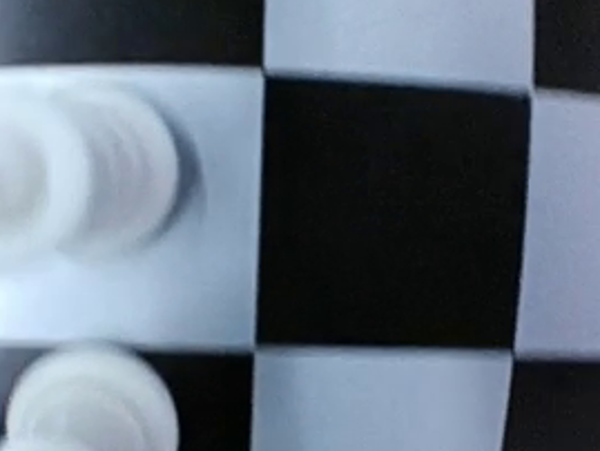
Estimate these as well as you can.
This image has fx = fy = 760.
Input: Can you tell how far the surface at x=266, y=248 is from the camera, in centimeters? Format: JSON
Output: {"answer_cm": 8.5}
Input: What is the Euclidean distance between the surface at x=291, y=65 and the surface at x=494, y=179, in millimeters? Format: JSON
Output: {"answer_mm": 27}
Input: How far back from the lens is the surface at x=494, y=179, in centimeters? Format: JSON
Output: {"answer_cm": 8.7}
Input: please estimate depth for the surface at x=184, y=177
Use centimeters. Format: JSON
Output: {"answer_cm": 8.4}
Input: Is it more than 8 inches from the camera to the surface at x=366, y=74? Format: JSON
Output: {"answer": false}
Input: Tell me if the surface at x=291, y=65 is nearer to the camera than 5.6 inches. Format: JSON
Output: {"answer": true}
